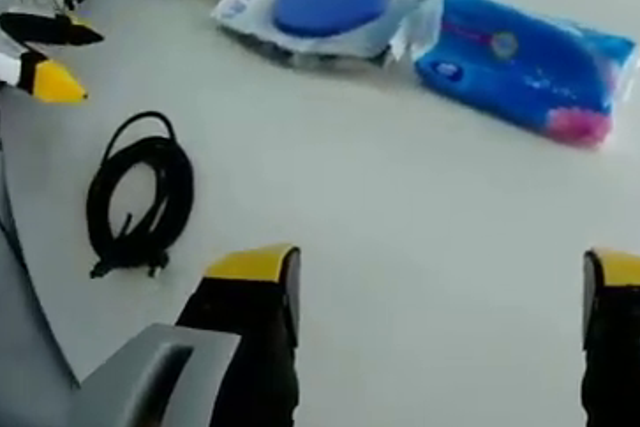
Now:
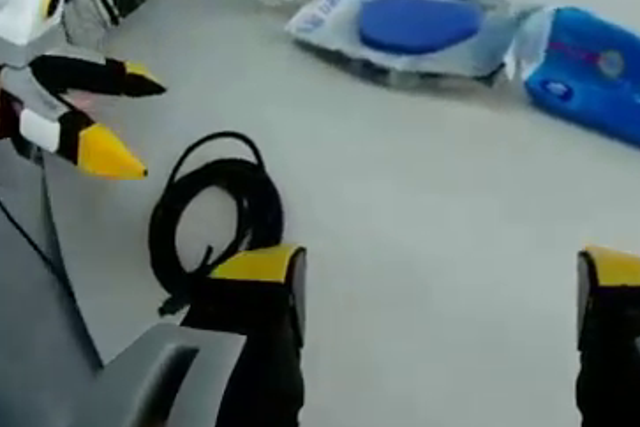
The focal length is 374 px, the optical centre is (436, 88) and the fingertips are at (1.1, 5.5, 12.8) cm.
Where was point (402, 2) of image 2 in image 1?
out of view
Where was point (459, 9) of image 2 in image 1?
out of view
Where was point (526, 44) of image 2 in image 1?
[418, 27]
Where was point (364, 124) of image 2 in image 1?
[268, 103]
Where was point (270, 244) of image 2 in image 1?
[184, 212]
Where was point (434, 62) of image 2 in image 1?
[335, 44]
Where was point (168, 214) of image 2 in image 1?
[103, 188]
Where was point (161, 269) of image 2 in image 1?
[95, 236]
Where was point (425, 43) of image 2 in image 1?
[329, 26]
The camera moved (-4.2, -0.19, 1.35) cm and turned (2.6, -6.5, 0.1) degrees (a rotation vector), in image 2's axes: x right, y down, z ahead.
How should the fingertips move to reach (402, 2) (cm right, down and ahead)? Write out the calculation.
Match in image 1: out of view, so can't triangulate
Depth by eye ≈ 32.9 cm
Right of the camera = (x - centre x) · depth / focal length = (402 - 436) · 32.9 / 374 = -3.0 cm
Down from the camera = (y - centre y) · depth / focal length = (2 - 88) · 32.9 / 374 = -7.6 cm
From the fingertips = (right, down, depth) - fingertips = (-3.0, -7.6, 32.9) - (1.1, 5.5, 12.8) = (-4.1, -13.1, 20.1) cm
Would closing now pinch that exact spot? no
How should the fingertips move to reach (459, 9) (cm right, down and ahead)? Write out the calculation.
Match in image 1: out of view, so can't triangulate
Depth by eye ≈ 30.8 cm
Right of the camera = (x - centre x) · depth / focal length = (459 - 436) · 30.8 / 374 = 1.9 cm
Down from the camera = (y - centre y) · depth / focal length = (9 - 88) · 30.8 / 374 = -6.5 cm
From the fingertips = (right, down, depth) - fingertips = (1.9, -6.5, 30.8) - (1.1, 5.5, 12.8) = (0.8, -12.0, 18.0) cm
Would closing now pinch that exact spot? no
